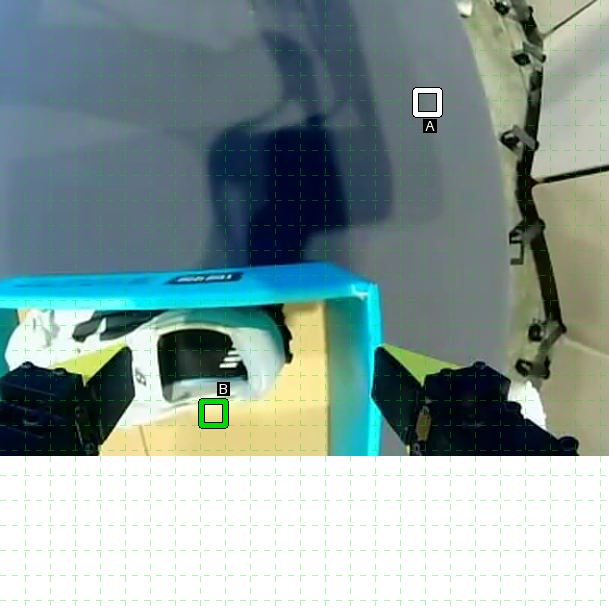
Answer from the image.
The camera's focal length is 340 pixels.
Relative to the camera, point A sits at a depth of 14.0 in.
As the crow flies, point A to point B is 16.4 in.
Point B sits 12.3 in from the camera.
